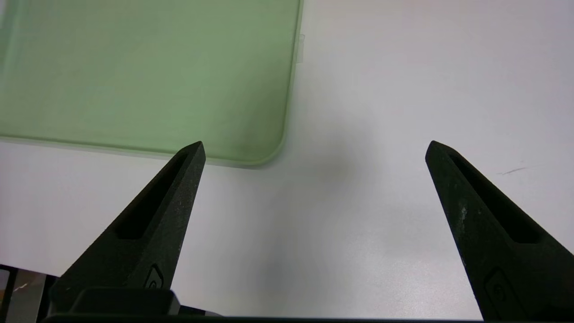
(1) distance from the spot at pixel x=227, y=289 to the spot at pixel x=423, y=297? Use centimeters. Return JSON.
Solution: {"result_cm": 17.3}
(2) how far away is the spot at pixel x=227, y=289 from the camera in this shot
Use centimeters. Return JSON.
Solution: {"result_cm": 27.4}
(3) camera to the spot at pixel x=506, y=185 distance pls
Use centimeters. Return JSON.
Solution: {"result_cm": 24.1}
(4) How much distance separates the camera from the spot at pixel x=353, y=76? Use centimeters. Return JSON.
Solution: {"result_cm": 27.9}
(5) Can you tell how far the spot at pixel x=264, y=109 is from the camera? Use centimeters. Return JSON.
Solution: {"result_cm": 29.0}
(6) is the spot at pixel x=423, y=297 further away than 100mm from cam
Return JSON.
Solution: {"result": true}
